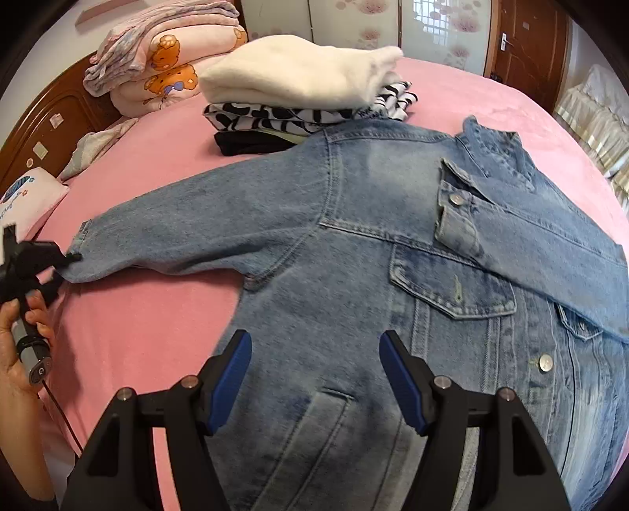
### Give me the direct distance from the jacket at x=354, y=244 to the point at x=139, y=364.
22.6 cm

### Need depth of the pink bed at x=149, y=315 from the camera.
19.2 cm

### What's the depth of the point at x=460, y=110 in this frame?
39.5 cm

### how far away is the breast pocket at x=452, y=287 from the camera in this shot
17.5 cm

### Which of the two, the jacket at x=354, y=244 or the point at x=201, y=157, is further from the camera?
the point at x=201, y=157

